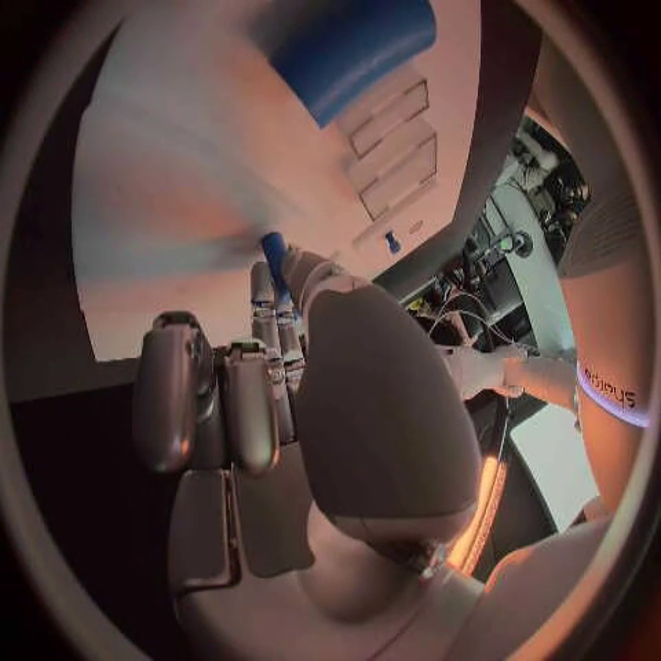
**Question:** Checking: how far is point 260,189 from my camera right now, in cm?
**Answer:** 9.7

**Question:** How far away from the viewer does point 439,189 sit, in cm?
**Answer:** 17.4

**Question:** Checking: how far is point 357,156 from my camera right now, in cm?
**Answer:** 9.4

**Question:** If I'm looking through this camera, how far away is point 194,190, in cm?
**Answer:** 7.4

**Question:** How far is point 194,190 located from point 251,182, in cm?
**Answer:** 3.3

**Question:** Point 252,193 is less than 5.3 centimetres from camera, true? Answer yes or no.
**Answer:** No

**Question:** At what distance from the camera does point 251,182 appear, in cm?
**Answer:** 9.0

